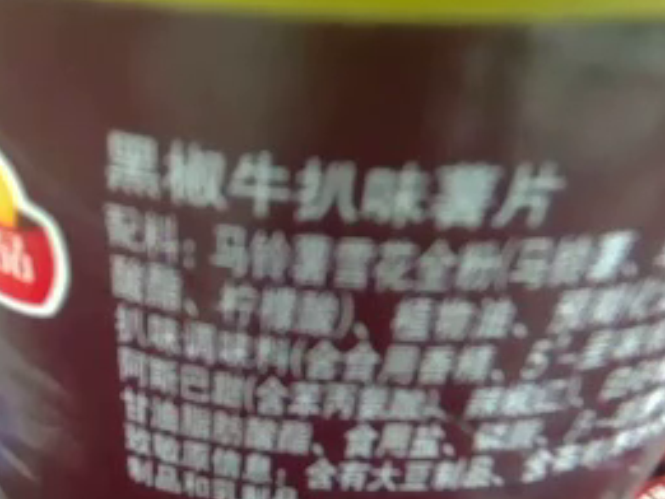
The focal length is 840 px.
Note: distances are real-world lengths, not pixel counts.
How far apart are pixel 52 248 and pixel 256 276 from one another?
0.011 meters

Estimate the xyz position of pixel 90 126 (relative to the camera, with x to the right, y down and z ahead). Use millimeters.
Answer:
(-11, -6, 36)

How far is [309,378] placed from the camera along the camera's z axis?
0.145 feet

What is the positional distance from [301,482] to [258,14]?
0.028 m

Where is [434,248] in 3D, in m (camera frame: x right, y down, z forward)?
(0.004, 0.000, 0.040)

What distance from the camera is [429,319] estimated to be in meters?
0.042

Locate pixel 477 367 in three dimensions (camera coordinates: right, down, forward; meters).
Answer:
(0.007, 0.006, 0.045)

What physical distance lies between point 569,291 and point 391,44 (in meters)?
0.016

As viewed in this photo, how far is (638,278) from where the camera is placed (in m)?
0.044

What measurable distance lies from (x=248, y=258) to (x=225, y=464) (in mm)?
16

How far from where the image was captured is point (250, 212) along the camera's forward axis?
3.8 cm

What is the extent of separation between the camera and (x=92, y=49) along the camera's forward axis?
0.034m

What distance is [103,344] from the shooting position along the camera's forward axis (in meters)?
0.045

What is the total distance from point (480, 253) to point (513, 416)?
1.2 centimetres

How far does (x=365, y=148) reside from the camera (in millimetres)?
36

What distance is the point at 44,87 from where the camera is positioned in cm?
3.5

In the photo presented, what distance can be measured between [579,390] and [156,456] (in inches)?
0.96

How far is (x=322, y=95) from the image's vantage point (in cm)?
3.5
